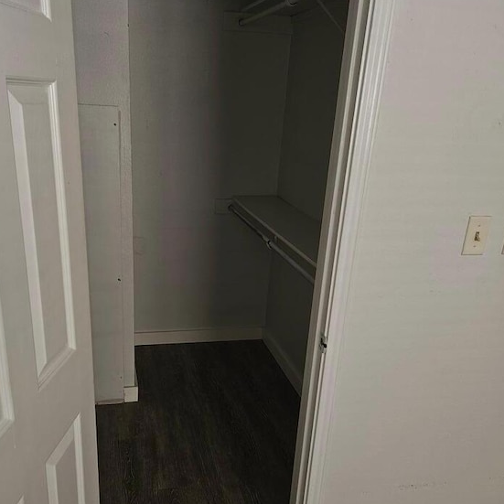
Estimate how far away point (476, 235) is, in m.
1.542
